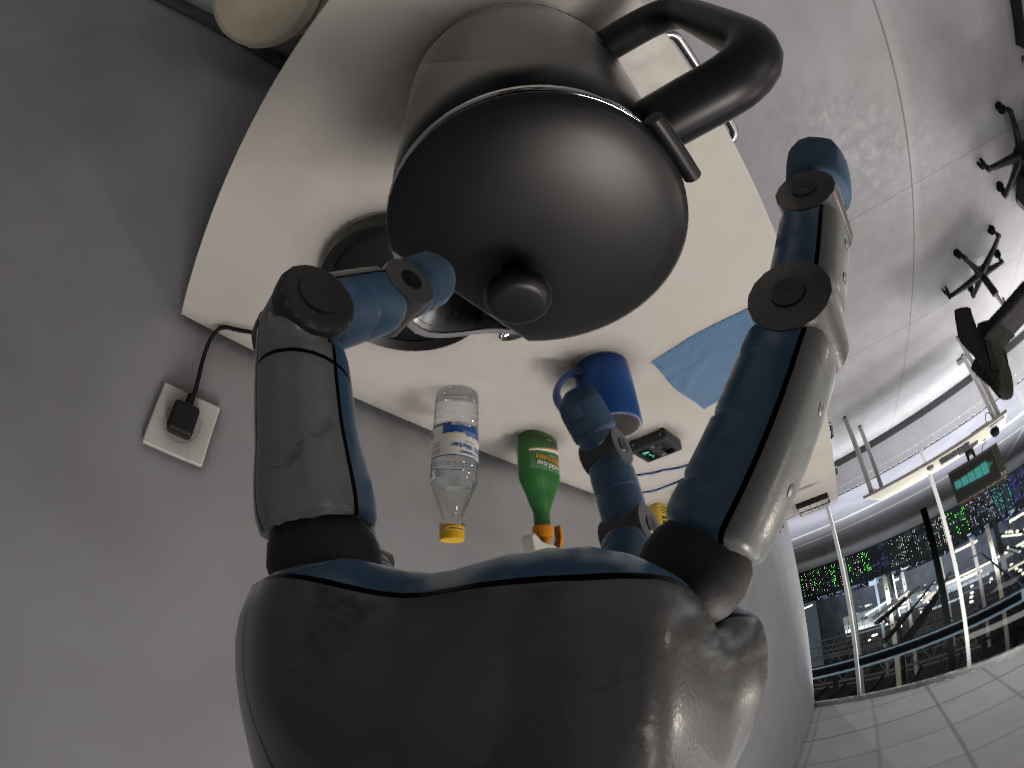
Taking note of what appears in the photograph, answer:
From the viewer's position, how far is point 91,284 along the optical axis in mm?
331

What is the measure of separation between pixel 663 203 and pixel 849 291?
88.34 inches

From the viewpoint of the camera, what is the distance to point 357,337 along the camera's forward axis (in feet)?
0.244

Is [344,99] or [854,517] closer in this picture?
[344,99]

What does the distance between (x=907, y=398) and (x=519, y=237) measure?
4.372 m

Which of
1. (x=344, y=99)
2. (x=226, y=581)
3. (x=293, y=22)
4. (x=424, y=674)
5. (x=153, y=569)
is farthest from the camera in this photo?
(x=293, y=22)

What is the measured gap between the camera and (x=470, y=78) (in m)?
0.120

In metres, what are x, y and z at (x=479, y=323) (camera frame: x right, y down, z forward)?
(-0.016, -0.030, 0.201)

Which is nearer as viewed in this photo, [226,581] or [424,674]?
[424,674]

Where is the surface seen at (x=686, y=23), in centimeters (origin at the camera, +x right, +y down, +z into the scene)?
(8.8, -18.2, 13.8)

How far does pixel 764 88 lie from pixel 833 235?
0.330 feet

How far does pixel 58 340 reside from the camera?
28.0 centimetres

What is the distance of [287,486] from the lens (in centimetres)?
4.4

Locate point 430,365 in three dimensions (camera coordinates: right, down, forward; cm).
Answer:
(-10.9, -2.5, 54.3)

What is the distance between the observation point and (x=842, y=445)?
3282 mm

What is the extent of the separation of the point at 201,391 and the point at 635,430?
22.41 inches

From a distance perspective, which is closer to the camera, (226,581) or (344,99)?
(344,99)

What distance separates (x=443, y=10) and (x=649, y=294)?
9.76 inches

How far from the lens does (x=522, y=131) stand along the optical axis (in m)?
0.109

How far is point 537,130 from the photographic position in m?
0.109

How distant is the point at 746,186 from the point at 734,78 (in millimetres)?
279

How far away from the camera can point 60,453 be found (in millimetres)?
253

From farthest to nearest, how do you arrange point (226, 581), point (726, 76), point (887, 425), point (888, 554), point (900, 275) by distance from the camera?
1. point (888, 554)
2. point (887, 425)
3. point (900, 275)
4. point (226, 581)
5. point (726, 76)
